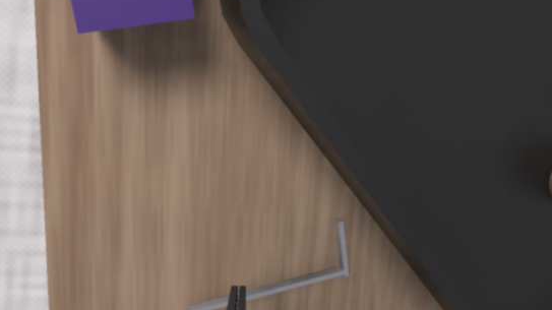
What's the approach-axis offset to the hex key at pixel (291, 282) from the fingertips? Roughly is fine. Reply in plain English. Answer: 0.04 meters forward.
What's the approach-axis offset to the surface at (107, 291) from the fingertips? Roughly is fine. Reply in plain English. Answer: 0.03 meters forward.
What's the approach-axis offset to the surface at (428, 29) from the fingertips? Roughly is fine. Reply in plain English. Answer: 0.06 meters forward.
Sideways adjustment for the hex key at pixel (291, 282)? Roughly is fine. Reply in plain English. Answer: For the hex key at pixel (291, 282): 0.02 meters right.
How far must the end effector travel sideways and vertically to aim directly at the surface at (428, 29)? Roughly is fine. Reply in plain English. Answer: 0.08 meters right and 0.08 meters up, roughly.
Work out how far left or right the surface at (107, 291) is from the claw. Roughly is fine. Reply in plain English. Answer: Something like 0.06 meters left.
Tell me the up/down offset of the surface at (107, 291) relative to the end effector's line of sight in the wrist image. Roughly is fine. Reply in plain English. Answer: Approximately 0.02 meters down.
